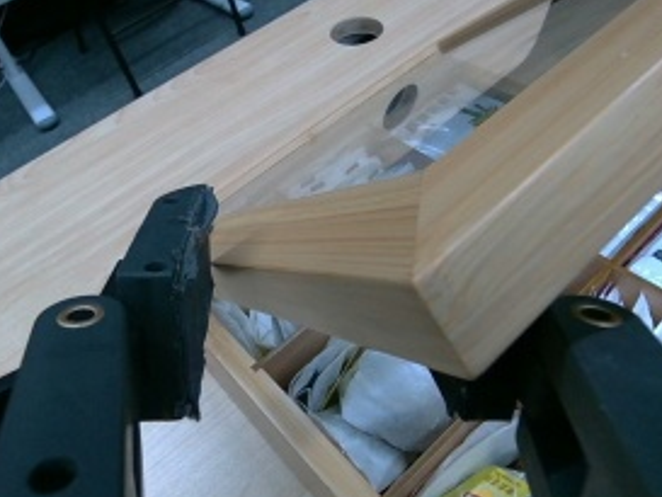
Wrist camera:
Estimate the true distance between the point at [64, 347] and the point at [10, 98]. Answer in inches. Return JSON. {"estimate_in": 76.6}
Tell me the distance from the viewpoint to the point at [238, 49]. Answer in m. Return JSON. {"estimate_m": 0.497}
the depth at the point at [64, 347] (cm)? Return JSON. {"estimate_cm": 6.6}
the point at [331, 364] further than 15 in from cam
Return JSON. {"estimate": false}
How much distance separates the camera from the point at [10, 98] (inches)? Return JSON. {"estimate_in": 64.2}
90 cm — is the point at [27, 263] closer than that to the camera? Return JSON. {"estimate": true}
